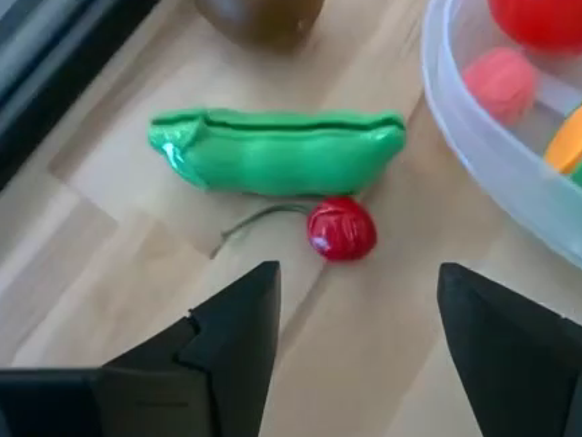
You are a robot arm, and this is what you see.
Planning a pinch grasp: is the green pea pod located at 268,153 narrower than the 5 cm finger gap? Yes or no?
Yes
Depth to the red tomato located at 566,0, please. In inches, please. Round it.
5 in, roughly.
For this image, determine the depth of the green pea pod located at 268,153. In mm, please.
Depth: 153 mm.
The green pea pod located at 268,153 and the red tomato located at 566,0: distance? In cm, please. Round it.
Just about 11 cm.
